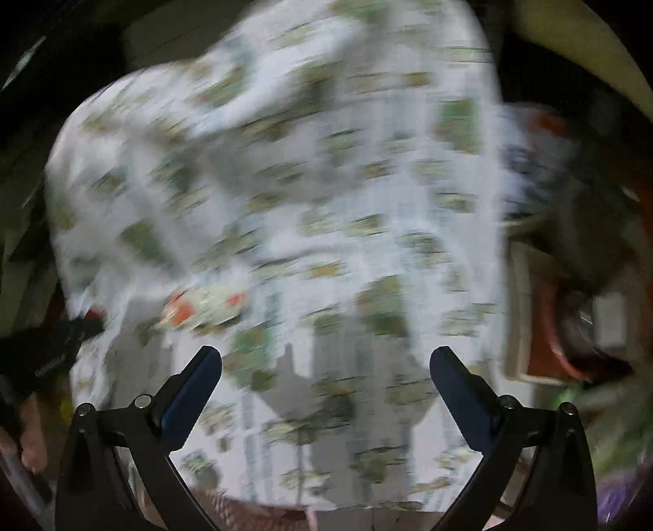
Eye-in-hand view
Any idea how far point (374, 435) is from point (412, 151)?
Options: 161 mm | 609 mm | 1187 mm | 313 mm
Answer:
313 mm
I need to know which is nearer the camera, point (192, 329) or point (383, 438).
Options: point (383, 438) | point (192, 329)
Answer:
point (383, 438)
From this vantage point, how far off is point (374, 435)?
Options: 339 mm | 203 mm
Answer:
203 mm
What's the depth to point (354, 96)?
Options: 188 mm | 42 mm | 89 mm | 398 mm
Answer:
188 mm
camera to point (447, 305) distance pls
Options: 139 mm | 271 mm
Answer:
271 mm
